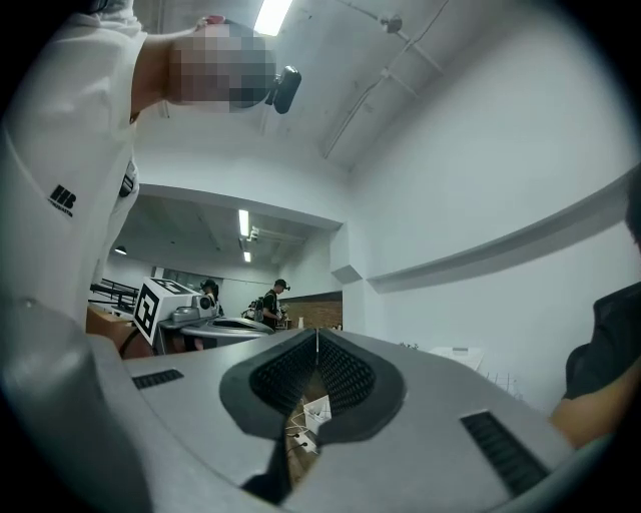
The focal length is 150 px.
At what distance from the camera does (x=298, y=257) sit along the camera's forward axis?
4.036m

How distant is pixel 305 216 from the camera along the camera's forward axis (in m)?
1.800

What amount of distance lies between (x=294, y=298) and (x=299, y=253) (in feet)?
3.890

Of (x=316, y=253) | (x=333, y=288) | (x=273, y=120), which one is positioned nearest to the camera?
(x=273, y=120)

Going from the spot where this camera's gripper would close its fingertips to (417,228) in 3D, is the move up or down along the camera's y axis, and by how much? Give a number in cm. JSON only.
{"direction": "up", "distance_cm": 26.9}

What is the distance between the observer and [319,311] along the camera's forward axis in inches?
113.65

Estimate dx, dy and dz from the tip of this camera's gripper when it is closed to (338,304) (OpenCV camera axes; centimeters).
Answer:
(28.7, 76.6, 234.0)

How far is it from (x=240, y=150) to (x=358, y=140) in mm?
1588

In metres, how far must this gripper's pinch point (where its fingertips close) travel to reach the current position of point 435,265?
1.355

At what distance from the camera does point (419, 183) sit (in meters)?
1.141

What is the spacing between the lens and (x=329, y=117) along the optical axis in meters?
1.655

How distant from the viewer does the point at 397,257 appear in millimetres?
1290

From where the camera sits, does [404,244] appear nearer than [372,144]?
Yes

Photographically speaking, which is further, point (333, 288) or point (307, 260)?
point (307, 260)

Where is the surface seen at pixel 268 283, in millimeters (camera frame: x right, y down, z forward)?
(-2141, 1157, 5982)

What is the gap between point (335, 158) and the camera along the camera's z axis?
6.976ft

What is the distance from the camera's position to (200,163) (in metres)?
1.316

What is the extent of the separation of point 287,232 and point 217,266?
353.2cm

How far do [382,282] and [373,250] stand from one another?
36.9 centimetres

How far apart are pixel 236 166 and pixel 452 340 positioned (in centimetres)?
266.1

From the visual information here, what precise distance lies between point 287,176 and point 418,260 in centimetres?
170.9

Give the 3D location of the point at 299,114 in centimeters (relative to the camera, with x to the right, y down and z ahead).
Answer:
(-28.6, -189.1, 160.7)

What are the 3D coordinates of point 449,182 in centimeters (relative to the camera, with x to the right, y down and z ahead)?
(96.7, -54.5, 88.2)

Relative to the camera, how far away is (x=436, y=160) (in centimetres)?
97.8

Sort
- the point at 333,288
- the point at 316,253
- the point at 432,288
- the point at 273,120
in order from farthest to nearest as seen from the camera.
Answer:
the point at 316,253 > the point at 333,288 > the point at 273,120 > the point at 432,288

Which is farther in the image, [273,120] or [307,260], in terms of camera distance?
[307,260]

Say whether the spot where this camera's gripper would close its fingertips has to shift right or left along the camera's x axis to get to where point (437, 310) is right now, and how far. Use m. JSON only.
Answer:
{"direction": "right", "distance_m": 0.931}
